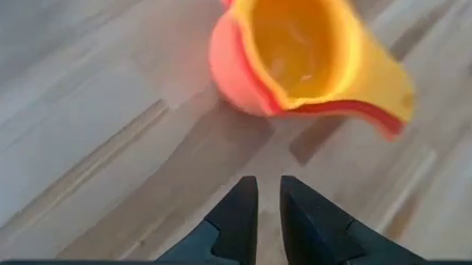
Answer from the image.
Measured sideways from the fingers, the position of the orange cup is 29 mm right.
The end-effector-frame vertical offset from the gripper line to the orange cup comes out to 36 mm up.
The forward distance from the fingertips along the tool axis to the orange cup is 130 mm.
